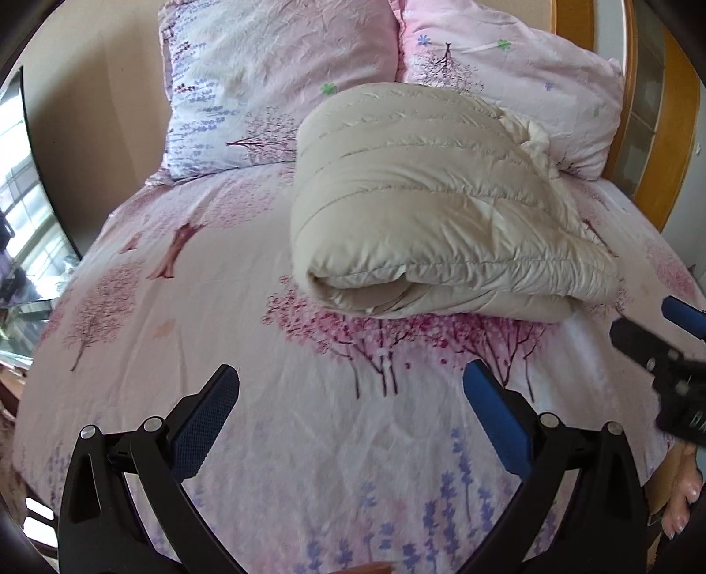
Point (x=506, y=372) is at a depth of 0.150 m.
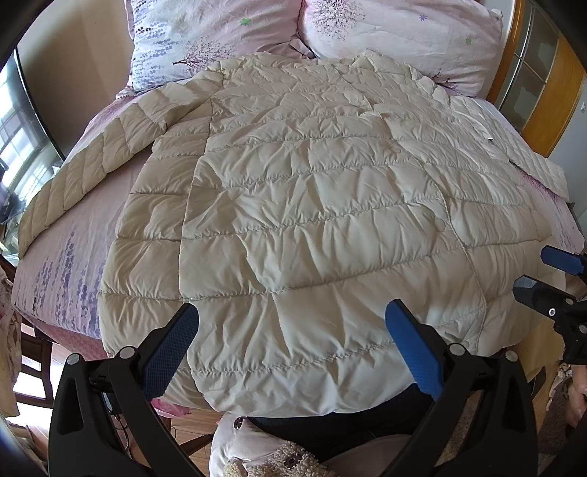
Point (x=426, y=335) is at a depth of 0.072 m.
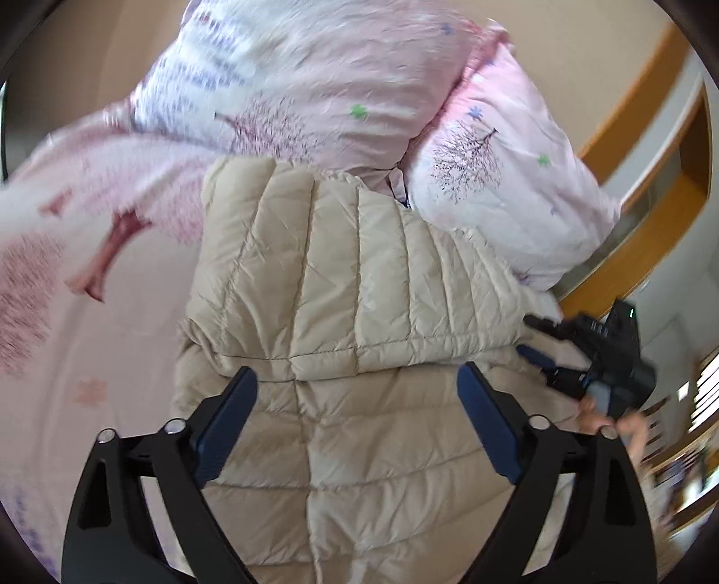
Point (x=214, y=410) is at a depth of 0.076 m.
